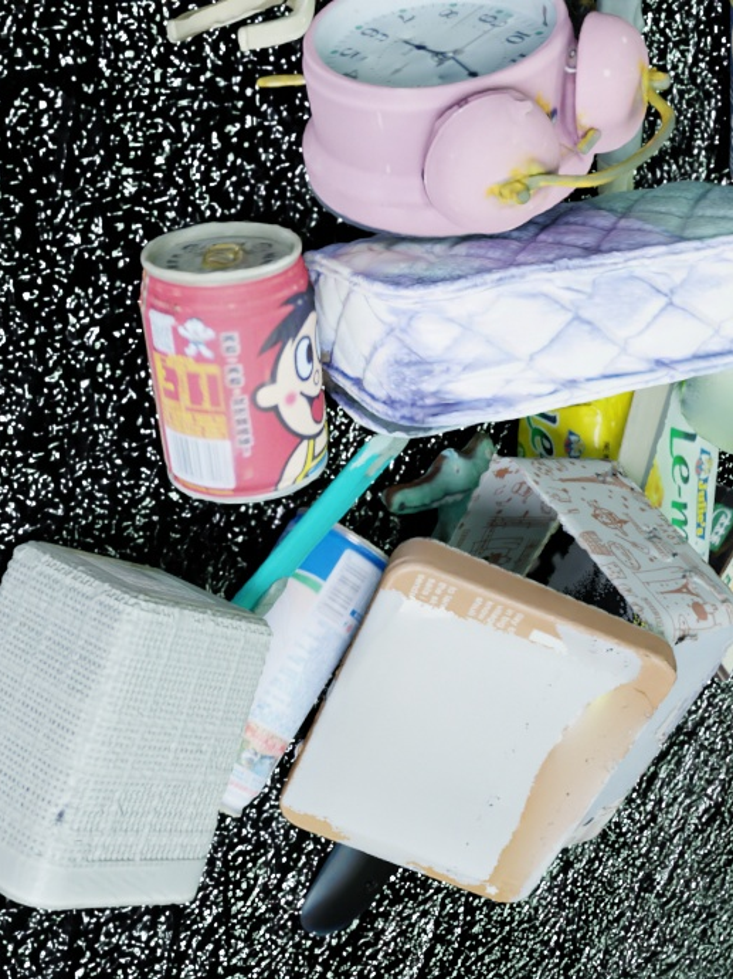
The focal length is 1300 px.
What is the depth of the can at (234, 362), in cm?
50.8
